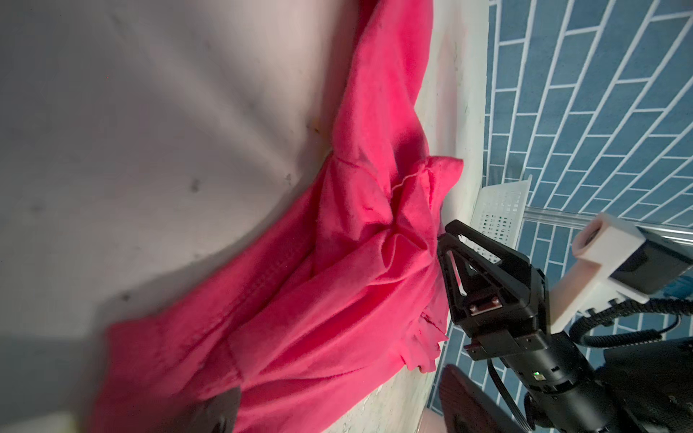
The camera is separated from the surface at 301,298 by 0.098 m.
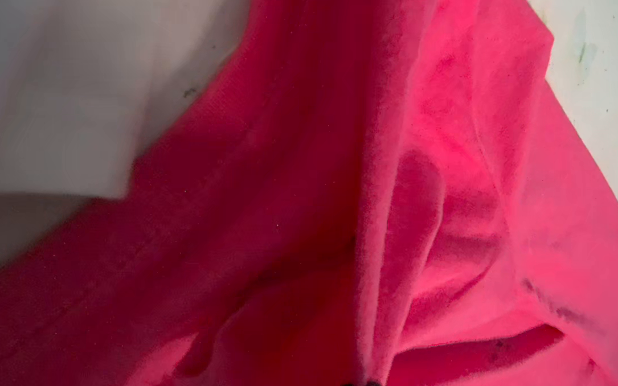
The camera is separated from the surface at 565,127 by 0.244 m.
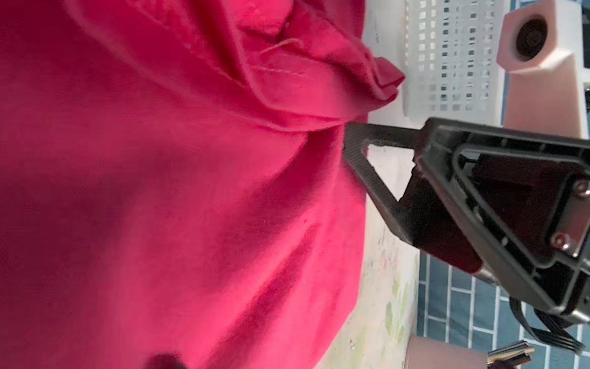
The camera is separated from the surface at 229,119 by 0.109 m.
